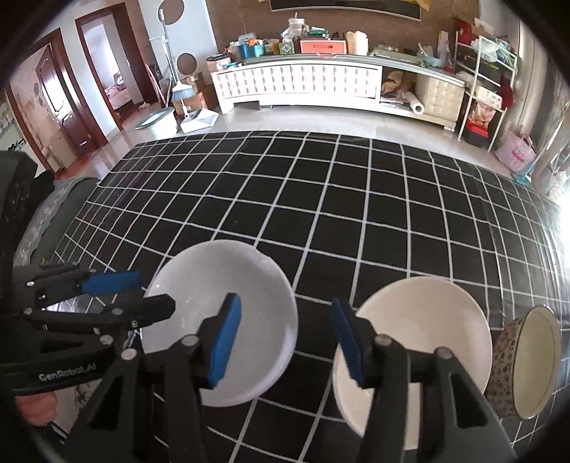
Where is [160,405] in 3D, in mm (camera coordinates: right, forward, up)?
(-115, 133, -151)

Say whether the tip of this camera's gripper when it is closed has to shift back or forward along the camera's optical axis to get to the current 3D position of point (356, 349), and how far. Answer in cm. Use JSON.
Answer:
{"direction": "back", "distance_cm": 5.5}

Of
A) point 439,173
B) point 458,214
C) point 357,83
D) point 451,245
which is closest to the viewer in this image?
point 451,245

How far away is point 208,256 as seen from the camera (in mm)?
158

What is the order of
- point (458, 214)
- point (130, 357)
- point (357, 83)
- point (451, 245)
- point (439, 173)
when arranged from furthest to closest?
point (357, 83) > point (439, 173) > point (458, 214) > point (451, 245) > point (130, 357)

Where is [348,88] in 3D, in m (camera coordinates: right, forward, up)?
(0.402, 1.091, 0.978)

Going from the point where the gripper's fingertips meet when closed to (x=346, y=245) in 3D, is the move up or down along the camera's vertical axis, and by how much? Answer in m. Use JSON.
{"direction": "up", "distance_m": 0.033}

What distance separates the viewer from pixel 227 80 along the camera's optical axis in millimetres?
1195

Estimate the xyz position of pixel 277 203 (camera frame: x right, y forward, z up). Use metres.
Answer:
(-0.010, 0.247, 0.043)

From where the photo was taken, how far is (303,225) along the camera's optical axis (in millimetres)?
225

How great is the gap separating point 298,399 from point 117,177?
519 millimetres

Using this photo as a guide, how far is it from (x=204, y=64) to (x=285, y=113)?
98.3 cm

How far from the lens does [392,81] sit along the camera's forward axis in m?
1.07

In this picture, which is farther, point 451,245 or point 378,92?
point 378,92

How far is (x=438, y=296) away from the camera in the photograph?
4.53 inches

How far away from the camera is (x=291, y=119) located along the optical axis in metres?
1.24

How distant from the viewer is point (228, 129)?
1283 mm

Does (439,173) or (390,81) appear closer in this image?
(439,173)

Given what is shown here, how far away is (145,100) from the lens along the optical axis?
2424 millimetres

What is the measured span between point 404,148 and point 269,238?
25.7cm

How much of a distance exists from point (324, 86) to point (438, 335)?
1.47 meters

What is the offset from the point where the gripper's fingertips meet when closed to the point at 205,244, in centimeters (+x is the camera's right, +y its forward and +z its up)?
(-6.2, 2.7, 3.4)

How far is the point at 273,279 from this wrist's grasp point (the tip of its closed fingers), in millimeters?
19

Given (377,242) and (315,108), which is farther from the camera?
(315,108)

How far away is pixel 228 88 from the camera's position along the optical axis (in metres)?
1.25

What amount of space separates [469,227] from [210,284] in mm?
291

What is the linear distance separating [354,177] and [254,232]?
0.14 m
